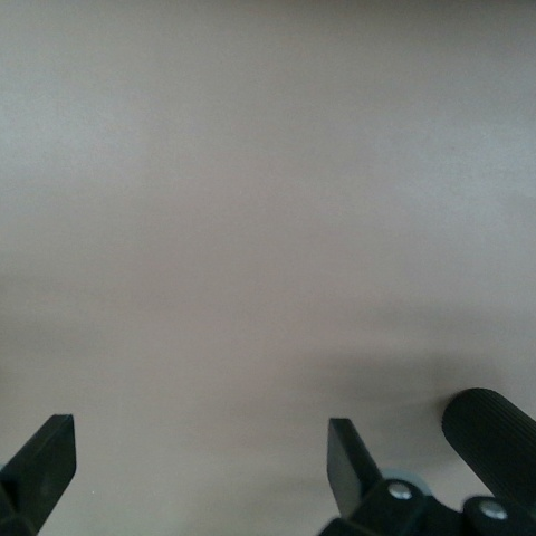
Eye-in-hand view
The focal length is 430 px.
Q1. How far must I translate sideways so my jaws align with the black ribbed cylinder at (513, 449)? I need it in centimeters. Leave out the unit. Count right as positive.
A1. +30.8

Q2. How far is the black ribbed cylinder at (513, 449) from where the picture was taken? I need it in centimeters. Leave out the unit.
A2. 45.2

